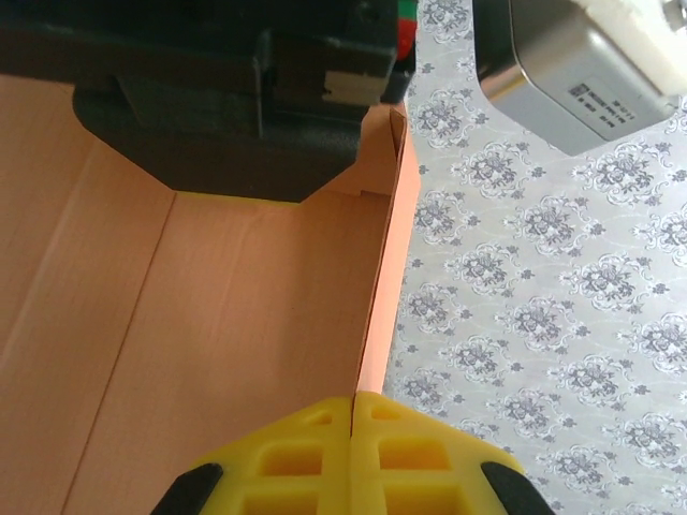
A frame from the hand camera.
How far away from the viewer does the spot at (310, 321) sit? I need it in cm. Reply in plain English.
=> Maybe 13.6 cm.
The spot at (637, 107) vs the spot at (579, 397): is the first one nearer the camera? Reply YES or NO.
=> YES.
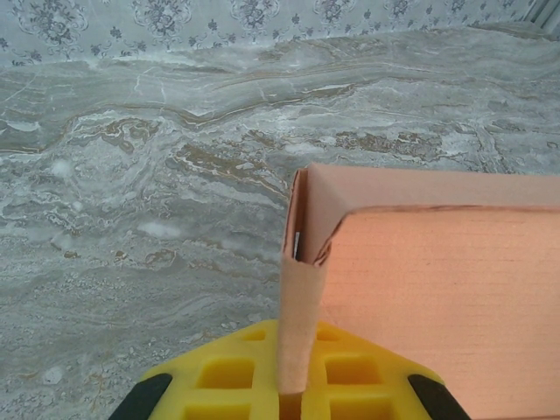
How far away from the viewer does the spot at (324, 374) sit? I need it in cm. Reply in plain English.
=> Maybe 6.4 cm.
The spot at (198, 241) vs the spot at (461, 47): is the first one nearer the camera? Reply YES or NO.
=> YES.
